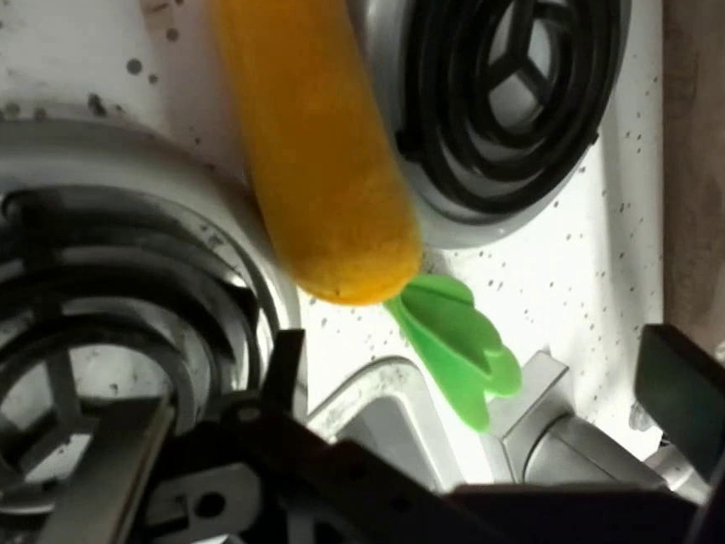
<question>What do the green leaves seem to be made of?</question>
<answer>Felt or soft foam</answer>
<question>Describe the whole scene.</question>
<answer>A toy that looks like an orange carrot with green leaves lies on a white stovetop between coil burners. The stovetop is dotted with dark specks, and parts of a gripper show along the bottom and right edge.</answer>
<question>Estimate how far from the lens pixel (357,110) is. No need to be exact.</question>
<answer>14 cm</answer>
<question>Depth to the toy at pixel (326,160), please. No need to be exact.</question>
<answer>14 cm</answer>
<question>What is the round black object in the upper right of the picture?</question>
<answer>It is a coiled electric stove burner.</answer>
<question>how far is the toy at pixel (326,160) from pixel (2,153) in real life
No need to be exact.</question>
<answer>7 cm</answer>
